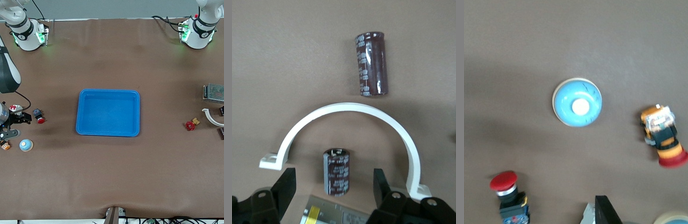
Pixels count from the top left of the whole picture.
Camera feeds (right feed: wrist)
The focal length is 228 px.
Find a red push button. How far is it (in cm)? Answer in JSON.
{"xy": [510, 202], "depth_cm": 30.9}
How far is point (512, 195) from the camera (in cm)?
30.5
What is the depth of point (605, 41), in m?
0.29
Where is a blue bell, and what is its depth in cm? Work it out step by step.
Pixel: (578, 102)
Opposite edges: (559, 119), (594, 85)
Size in the image = sqrt((594 - 559)^2 + (119 - 85)^2) = 49 px
True size: about 6.0 cm
Depth = focal length * true size / size in the image = 228 * 6.0 / 49 = 27.9 cm
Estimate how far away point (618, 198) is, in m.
0.33
